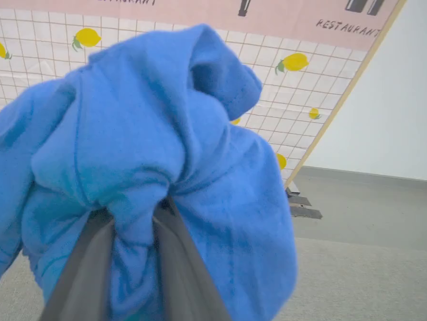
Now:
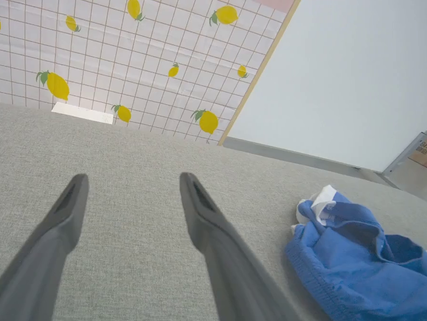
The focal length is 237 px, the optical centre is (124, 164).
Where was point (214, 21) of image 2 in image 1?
[280, 69]
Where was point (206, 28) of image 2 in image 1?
[272, 78]
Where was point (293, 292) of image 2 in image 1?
out of view
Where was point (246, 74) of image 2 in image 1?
[318, 116]
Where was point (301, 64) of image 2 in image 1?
[383, 87]
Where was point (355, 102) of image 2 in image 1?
out of view
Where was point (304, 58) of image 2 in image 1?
[387, 80]
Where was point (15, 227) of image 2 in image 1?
out of view
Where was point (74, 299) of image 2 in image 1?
out of view
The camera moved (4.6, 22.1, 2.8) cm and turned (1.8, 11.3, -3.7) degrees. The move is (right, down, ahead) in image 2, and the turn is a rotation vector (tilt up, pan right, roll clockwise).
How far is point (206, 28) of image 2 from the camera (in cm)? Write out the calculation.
In image 1: (272, 78)
Lens distortion: small
Corrected for the turn = (272, 78) rotated by (-1.8, -11.3, 3.7) degrees = (217, 101)
Disparity in y = 101 − 28 = 73 px
Pixels from centre = 101 − 164 = -63 px
Depth = (focal length × move down − pixels from centre × move ahead) ÷ disparity = (237 × 22.1 − (-63) × 2.8) ÷ 73 = (5237.7 − (-176.4)) ÷ 73 = 5414.1 ÷ 73 = 74.2 cm
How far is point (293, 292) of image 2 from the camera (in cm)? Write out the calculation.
In image 1: out of view, so can't triangulate
Depth by eye ≈ 21.5 cm
